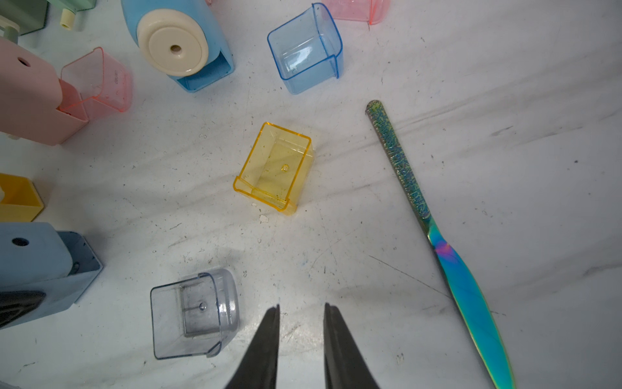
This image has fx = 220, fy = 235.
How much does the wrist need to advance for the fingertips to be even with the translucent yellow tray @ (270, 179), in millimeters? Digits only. 127
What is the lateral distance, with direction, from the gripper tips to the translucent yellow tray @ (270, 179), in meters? 0.031 left
